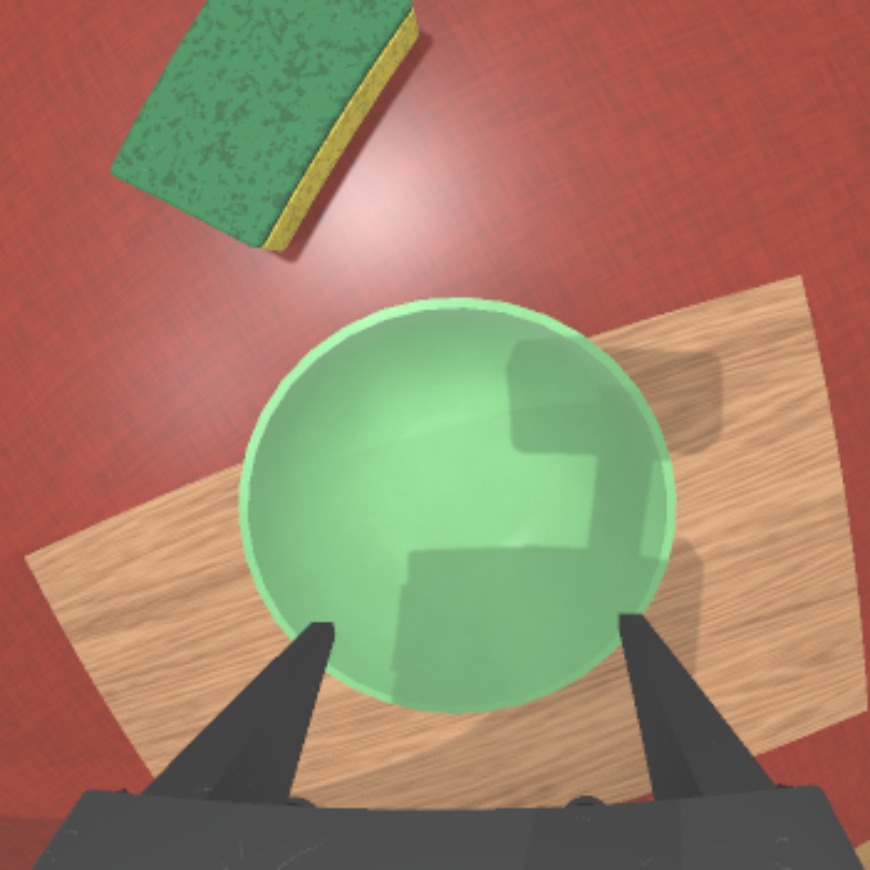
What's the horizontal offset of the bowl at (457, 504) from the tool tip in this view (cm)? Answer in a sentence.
Lining my fingers up with the bowl takes a sideways move of 1.1 centimeters left.
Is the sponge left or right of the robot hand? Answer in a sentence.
Compared with the jaws, the sponge is off to the left.
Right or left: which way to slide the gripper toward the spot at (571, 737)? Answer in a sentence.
The spot at (571, 737) is positioned to the gripper's right.
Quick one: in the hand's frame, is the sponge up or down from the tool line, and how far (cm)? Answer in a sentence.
In the end effector's frame, the sponge's up/down displacement from the approach line is 13.8 centimeters up.
